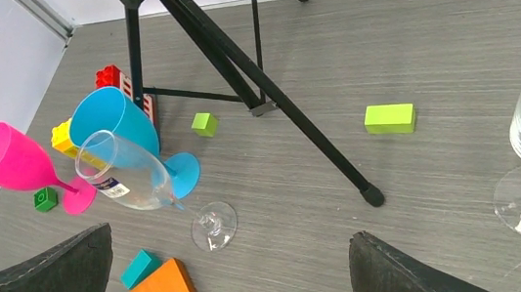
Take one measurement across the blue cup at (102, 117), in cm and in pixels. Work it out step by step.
True size ≈ 9.5 cm
Edges: (74, 114), (151, 123)
Size in the image = √((151 − 74)² + (123 − 114)²) = 78 px
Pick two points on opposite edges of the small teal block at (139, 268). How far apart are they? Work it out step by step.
True size ≈ 5.4 cm
Edges: (124, 284), (153, 255)
Size in the image = √((153 − 124)² + (284 − 255)²) = 41 px
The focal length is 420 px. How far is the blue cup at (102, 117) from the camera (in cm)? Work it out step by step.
Distance = focal length × true size ÷ size in the image = 420 × 9.5 ÷ 78 = 51.2 cm
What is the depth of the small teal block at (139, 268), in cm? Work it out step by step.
Distance = focal length × true size ÷ size in the image = 420 × 5.4 ÷ 41 = 55.3 cm
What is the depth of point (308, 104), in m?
0.554
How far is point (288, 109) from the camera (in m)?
0.407
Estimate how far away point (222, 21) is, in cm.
70.1
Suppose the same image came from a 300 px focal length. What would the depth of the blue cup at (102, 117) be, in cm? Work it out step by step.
Distance = focal length × true size ÷ size in the image = 300 × 9.5 ÷ 78 = 36.5 cm
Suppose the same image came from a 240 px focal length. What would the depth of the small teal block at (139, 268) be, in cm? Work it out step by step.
Distance = focal length × true size ÷ size in the image = 240 × 5.4 ÷ 41 = 31.6 cm
